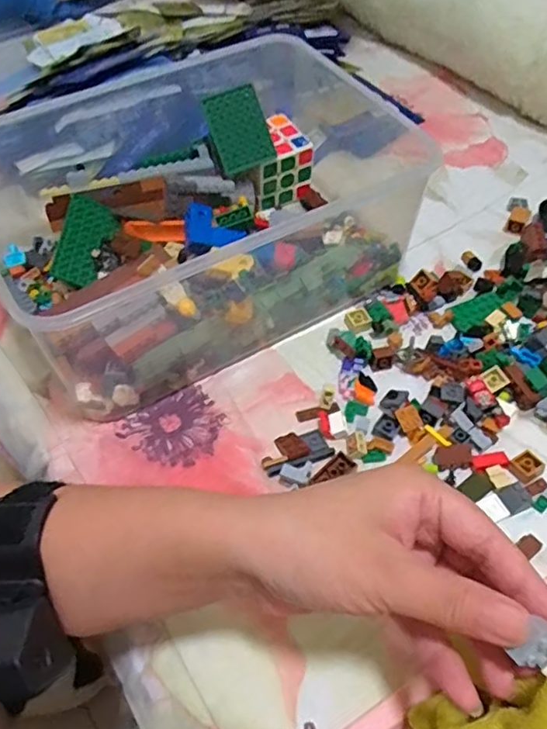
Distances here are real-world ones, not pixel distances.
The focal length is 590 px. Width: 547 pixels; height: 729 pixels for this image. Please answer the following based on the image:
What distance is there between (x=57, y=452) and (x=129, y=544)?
17.1cm

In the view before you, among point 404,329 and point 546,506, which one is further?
point 404,329

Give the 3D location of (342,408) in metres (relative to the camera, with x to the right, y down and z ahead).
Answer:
(0.049, 0.031, 0.419)

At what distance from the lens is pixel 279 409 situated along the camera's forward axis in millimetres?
423

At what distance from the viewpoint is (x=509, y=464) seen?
386 millimetres

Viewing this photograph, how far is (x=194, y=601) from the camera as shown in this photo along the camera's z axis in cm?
27.1

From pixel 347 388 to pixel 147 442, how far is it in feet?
0.482

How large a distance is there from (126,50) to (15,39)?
0.688 ft

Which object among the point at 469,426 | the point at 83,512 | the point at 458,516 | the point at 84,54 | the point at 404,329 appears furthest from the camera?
the point at 84,54

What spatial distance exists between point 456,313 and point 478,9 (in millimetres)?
355

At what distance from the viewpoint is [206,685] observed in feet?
1.075

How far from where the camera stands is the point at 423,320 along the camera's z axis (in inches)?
18.95

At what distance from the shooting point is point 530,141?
609 millimetres

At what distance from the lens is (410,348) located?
453 millimetres

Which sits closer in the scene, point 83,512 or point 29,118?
point 83,512

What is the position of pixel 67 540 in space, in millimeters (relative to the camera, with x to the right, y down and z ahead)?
(-92, 79, 266)

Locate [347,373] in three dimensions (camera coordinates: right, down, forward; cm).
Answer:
(5.5, 0.7, 44.0)

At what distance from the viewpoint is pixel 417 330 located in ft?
1.556

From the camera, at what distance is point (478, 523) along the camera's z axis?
0.243 meters

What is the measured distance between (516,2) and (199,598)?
0.630 m

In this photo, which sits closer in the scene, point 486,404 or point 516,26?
point 486,404

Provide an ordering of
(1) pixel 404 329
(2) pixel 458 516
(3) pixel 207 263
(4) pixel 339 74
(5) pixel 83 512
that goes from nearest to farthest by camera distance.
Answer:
(2) pixel 458 516, (5) pixel 83 512, (3) pixel 207 263, (1) pixel 404 329, (4) pixel 339 74

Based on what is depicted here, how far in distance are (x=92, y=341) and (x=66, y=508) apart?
0.180m
